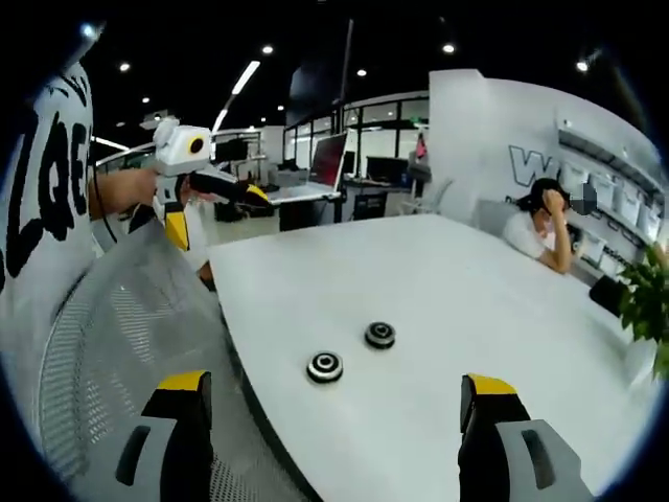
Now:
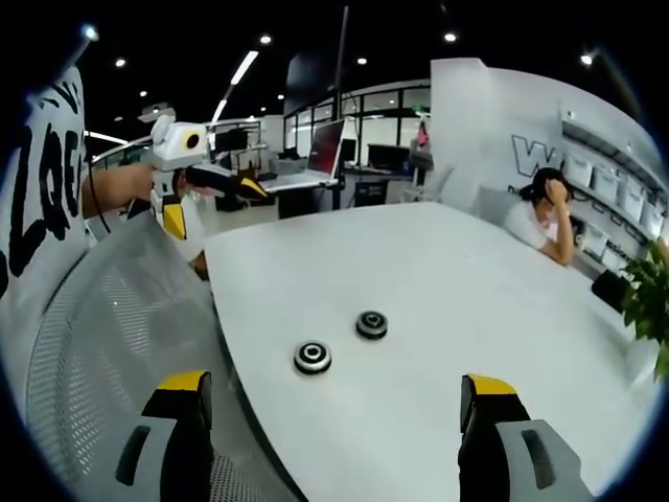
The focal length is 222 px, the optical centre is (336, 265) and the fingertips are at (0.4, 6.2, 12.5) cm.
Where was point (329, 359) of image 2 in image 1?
[341, 368]
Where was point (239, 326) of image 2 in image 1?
[249, 337]
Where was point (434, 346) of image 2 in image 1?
[439, 356]
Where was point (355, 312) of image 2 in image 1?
[364, 323]
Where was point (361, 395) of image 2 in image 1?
[372, 404]
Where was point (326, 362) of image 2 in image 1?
[338, 372]
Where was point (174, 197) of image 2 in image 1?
[176, 204]
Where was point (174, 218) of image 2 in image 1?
[176, 227]
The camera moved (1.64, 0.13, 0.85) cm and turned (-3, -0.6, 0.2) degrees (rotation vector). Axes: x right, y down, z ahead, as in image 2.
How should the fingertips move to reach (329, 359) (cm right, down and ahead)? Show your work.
Match in image 1: (341, 368)
Lens distortion: small
With the camera's turn undone = (341, 368) rotated by (3, 0.6, -0.2) degrees = (344, 354)
Parallax in x = 344 - 329 = 15 px
Pixels from centre = 344 - 336 = 8 px
Depth = (focal length * move right - pixels from centre * move ahead) / parallax = (222 * 1.64 - 8 * 0.85) / 15 = (364.08 - 6.8) / 15 = 357.28 / 15 = 23.8 cm
Right of the camera: about -0.8 cm
Down from the camera: about 10.7 cm
Offset = (right, down, depth) - fingertips = (-0.8, 10.7, 23.8) - (0.4, 6.2, 12.5) = (-1.2, 4.5, 11.3) cm
Would the fingertips close on that exact spot? no
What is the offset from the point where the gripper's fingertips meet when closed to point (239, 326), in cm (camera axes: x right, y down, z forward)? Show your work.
Match in image 1: (249, 337)
Lens distortion: too large to triangulate
Depth: about 28.4 cm
Right of the camera: about -13.7 cm
Down from the camera: about 8.7 cm
Offset = (right, down, depth) - fingertips = (-13.7, 8.7, 28.4) - (0.4, 6.2, 12.5) = (-14.1, 2.5, 15.9) cm
Would the fingertips close on that exact spot? no
